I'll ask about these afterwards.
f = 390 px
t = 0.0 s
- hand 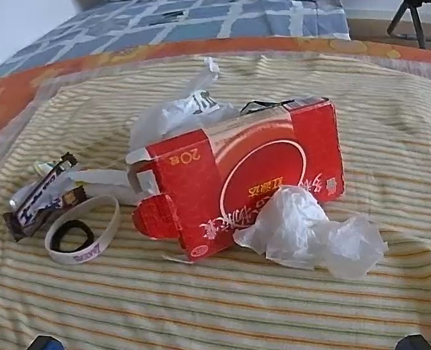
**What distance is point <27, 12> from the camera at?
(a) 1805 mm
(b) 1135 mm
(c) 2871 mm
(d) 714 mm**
b

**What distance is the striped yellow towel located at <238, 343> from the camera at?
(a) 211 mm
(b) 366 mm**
a

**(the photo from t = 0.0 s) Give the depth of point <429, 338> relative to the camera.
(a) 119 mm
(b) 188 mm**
b

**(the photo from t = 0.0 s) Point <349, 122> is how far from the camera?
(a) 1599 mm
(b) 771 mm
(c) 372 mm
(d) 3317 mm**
c

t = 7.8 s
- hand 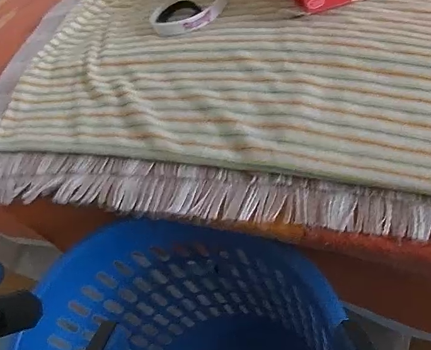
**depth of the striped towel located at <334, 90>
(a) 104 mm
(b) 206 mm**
b

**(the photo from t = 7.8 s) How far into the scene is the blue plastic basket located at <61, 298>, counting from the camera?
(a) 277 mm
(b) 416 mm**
a

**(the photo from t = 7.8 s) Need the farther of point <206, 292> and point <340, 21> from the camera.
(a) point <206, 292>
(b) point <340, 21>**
a

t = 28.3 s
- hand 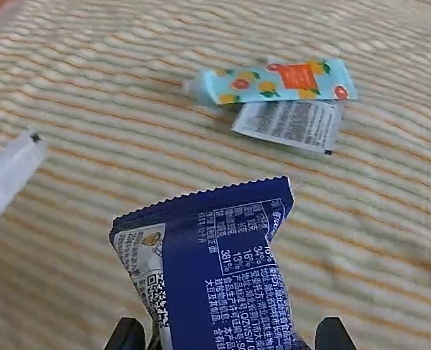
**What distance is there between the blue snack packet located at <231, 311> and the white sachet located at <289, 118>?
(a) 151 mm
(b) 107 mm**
a

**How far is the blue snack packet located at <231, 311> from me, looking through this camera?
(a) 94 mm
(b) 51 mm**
a

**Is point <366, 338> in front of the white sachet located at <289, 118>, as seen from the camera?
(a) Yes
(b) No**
a

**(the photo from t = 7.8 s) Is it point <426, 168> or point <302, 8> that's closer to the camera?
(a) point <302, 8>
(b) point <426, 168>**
b

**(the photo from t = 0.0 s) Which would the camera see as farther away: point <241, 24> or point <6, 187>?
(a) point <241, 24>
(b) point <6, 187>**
a

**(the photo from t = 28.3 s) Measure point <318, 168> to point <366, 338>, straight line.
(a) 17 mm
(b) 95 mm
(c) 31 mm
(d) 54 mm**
b

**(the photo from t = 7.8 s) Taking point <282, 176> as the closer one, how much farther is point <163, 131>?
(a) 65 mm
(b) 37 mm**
b

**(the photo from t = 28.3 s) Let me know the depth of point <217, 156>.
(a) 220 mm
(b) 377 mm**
a

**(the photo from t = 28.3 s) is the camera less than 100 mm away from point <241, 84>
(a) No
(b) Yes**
a

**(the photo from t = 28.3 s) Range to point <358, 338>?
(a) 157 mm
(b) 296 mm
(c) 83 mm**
a

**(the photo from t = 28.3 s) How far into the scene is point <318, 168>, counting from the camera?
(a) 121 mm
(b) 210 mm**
b

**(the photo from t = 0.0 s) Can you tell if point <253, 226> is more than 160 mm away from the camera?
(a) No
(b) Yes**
b

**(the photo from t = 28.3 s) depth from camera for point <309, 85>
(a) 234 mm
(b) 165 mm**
a

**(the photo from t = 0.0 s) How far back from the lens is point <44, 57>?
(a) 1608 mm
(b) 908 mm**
b

